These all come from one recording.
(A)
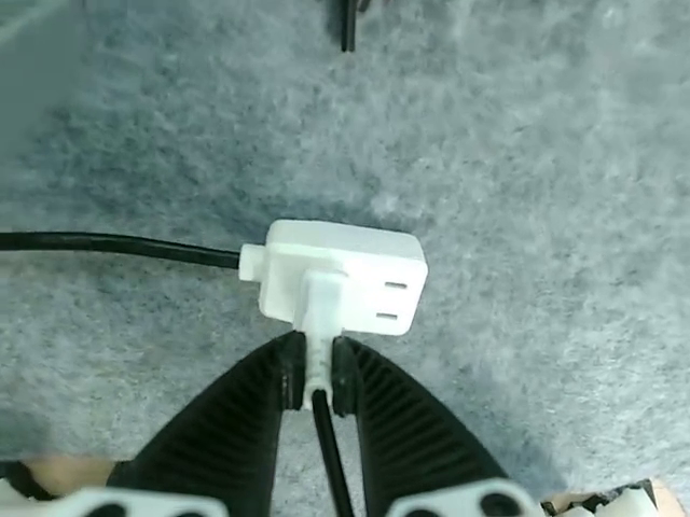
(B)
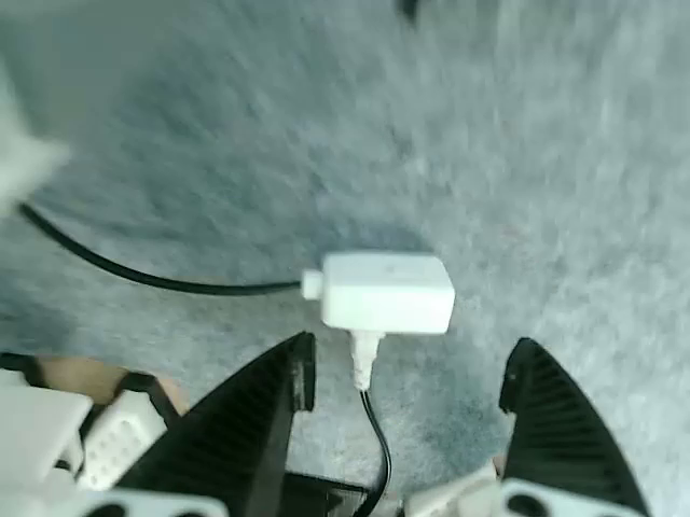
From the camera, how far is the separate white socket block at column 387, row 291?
6.8 inches
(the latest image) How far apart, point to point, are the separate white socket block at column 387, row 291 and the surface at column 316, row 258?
1.6 inches
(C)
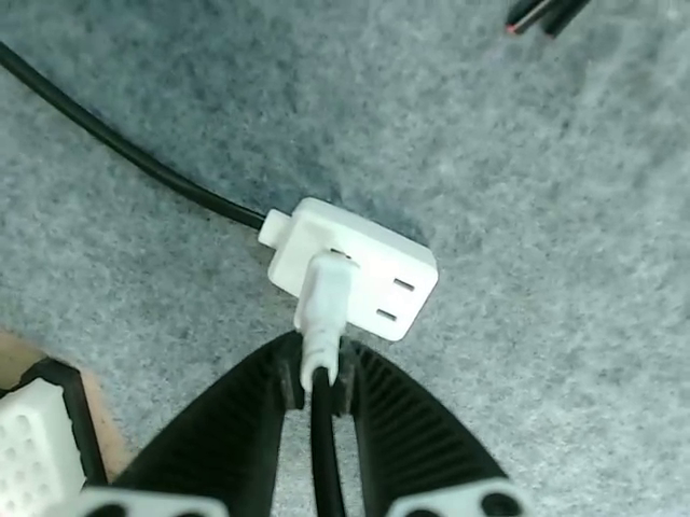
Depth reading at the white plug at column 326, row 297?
4.8 inches
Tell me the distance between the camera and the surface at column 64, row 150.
5.2 inches
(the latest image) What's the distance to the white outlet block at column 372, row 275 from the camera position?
5.3 inches
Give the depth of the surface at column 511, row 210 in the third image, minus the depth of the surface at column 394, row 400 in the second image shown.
-3.8 inches
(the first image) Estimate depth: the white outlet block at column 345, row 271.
5.2 inches
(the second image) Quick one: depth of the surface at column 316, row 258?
7.8 inches
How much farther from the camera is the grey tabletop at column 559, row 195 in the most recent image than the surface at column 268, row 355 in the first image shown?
1.0 inches
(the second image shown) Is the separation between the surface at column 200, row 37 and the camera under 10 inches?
yes
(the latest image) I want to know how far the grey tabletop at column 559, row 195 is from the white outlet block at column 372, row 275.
2.3 inches
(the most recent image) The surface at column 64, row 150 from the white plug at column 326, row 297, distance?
3.2 inches
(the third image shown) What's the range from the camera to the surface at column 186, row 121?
5.1 inches
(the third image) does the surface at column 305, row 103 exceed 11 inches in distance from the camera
no
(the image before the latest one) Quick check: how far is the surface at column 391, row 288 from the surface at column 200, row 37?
4.1 inches
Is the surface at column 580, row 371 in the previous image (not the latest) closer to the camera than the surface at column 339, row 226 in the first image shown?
no
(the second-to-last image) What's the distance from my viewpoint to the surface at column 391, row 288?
6.8 inches
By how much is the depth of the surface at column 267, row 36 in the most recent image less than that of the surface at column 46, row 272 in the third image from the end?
1.6 inches
